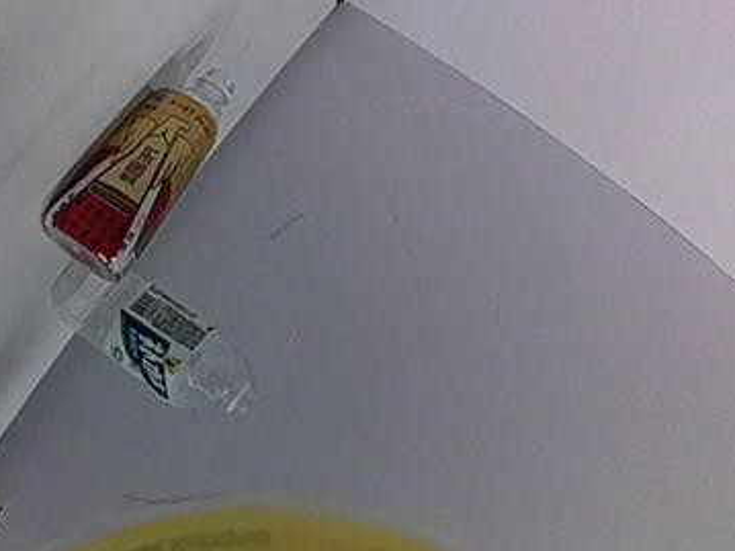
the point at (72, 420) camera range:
68.9 centimetres.
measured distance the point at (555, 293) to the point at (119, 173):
55.4 centimetres.
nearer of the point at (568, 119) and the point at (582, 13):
The point at (582, 13).
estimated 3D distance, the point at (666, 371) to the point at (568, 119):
33.8 centimetres.
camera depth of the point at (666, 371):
83.8 centimetres.
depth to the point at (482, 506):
75.5 centimetres.
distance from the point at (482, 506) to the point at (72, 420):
46.5 centimetres.
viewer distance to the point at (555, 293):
83.1 centimetres.
